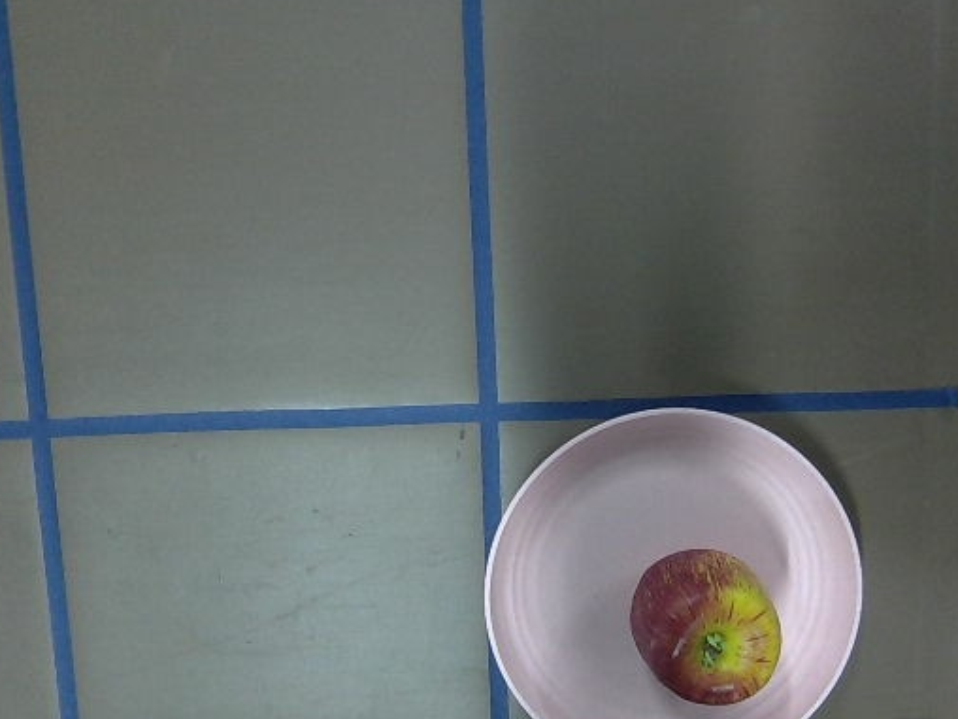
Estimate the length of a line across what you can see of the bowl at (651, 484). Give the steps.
True size ≈ 19.7 cm
Edges: (485, 592), (860, 592)
Size in pixels = 860 - 485 = 375 px
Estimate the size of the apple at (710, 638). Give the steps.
True size ≈ 7.6 cm
Edges: (669, 555), (741, 698)
Size in pixels = √((741 - 669)² + (698 - 555)²) = 160 px
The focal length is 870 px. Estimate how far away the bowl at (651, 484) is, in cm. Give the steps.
Depth = focal length · true size / size in pixels = 870 · 19.7 / 375 = 45.7 cm
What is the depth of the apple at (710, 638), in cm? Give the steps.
Depth = focal length · true size / size in pixels = 870 · 7.6 / 160 = 41.3 cm
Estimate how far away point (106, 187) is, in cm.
44.8
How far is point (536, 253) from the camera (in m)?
0.457
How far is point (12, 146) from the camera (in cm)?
44.4
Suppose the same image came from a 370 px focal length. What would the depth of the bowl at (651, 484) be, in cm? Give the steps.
Depth = focal length · true size / size in pixels = 370 · 19.7 / 375 = 19.4 cm
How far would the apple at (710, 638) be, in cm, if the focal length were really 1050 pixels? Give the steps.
Depth = focal length · true size / size in pixels = 1050 · 7.6 / 160 = 49.9 cm
